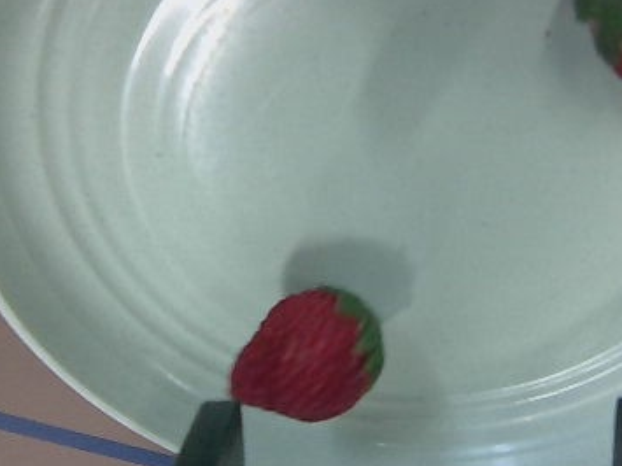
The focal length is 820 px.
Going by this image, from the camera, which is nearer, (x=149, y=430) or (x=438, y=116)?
(x=438, y=116)

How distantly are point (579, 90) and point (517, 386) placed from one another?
0.089 m

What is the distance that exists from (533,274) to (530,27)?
0.215 feet

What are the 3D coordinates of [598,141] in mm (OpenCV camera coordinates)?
(61, -20, 171)

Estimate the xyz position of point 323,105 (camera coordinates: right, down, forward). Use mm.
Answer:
(3, -27, 173)

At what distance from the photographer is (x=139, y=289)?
0.673ft

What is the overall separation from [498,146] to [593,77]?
2.5cm

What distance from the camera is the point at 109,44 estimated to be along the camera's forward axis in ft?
0.536

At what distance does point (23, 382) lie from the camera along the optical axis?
25.6 cm

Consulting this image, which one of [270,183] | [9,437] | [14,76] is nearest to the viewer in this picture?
[14,76]

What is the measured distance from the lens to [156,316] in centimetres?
21.0

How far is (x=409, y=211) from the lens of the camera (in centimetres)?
18.9

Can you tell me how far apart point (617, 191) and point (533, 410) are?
2.76 inches

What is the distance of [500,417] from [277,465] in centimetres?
6.3

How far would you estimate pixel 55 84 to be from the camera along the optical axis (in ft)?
0.548

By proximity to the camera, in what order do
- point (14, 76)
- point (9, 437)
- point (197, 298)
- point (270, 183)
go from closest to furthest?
point (14, 76) < point (270, 183) < point (197, 298) < point (9, 437)

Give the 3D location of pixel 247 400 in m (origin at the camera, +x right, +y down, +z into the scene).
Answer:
(-0.015, 0.041, 0.203)

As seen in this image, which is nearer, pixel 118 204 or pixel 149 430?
pixel 118 204

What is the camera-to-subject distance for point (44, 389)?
0.842 feet

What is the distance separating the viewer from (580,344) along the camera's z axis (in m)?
0.207

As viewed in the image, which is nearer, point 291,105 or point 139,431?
point 291,105

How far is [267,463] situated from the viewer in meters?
0.230
